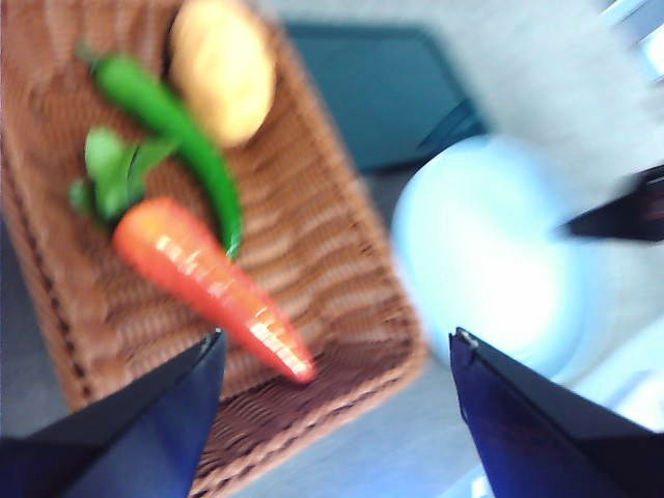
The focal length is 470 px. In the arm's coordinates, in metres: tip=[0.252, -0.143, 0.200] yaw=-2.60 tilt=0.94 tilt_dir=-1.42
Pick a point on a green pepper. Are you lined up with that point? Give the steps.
Green pepper: pixel (171, 129)
Going straight down, the gripper lands at: (196, 436)
Offset right in the image ≈ -0.047 m
Offset up in the image ≈ 0.172 m
Image right, in the arm's axes = (cos(yaw), sin(yaw)) = (cos(-2.60), sin(-2.60)) = (-0.857, -0.516)
Image up, in the arm's axes = (-sin(yaw), cos(yaw)) = (0.516, -0.857)
Move = offset right × image right + offset up × image up = -0.047 × (-0.857, -0.516) + 0.172 × (0.516, -0.857) = (0.129, -0.123) m
Goal = tip + move = (0.252, -0.143) + (0.129, -0.123) = (0.381, -0.266) m
Length of the move = √(0.129² + (-0.123)²) = 0.178 m
Lined up (within 0.02 m)? 0.178 ≥ 0.02, so no
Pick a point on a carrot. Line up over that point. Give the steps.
Carrot: pixel (209, 285)
Going straight down, the gripper lands at: (196, 436)
Offset right in the image ≈ -0.012 m (measured in the arm's xy plane; from this camera angle, the point appears right of the landing spot)
Offset up in the image ≈ 0.073 m
Image right, in the arm's axes = (cos(yaw), sin(yaw)) = (cos(-2.60), sin(-2.60)) = (-0.857, -0.516)
Image up, in the arm's axes = (-sin(yaw), cos(yaw)) = (0.516, -0.857)
Move = offset right × image right + offset up × image up = -0.012 × (-0.857, -0.516) + 0.073 × (0.516, -0.857) = (0.048, -0.056) m
Goal = tip + move = (0.252, -0.143) + (0.048, -0.056) = (0.300, -0.199) m
Length of the move = √(0.048² + (-0.056)²) = 0.074 m
Already lined up (within 0.02 m)? 0.074 ≥ 0.02, so no
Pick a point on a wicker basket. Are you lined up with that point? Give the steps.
Wicker basket: pixel (342, 270)
Going straight down, the gripper lands at: (196, 436)
Offset right in the image ≈ 0.078 m
Offset up in the image ≈ 0.106 m
Image right, in the arm's axes = (cos(yaw), sin(yaw)) = (cos(-2.60), sin(-2.60)) = (-0.857, -0.516)
Image up, in the arm's axes = (-sin(yaw), cos(yaw)) = (0.516, -0.857)
Move = offset right × image right + offset up × image up = 0.078 × (-0.857, -0.516) + 0.106 × (0.516, -0.857) = (-0.012, -0.131) m
Goal = tip + move = (0.252, -0.143) + (-0.012, -0.131) = (0.240, -0.274) m
Length of the move = √((-0.012)² + (-0.131)²) = 0.132 m
Lined up (within 0.02 m)? 0.132 ≥ 0.02, so no
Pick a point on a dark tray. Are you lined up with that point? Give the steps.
Dark tray: pixel (379, 99)
Going straight down, the gripper lands at: (196, 436)
Offset right in the image ≈ 0.128 m
Offset up in the image ≈ 0.306 m
Image right, in the arm's axes = (cos(yaw), sin(yaw)) = (cos(-2.60), sin(-2.60)) = (-0.857, -0.516)
Image up, in the arm's axes = (-sin(yaw), cos(yaw)) = (0.516, -0.857)
Move = offset right × image right + offset up × image up = 0.128 × (-0.857, -0.516) + 0.306 × (0.516, -0.857) = (0.048, -0.328) m
Goal = tip + move = (0.252, -0.143) + (0.048, -0.328) = (0.300, -0.471) m
Length of the move = √(0.048² + (-0.328)²) = 0.331 m
Lined up (within 0.02 m)? 0.331 ≥ 0.02, so no
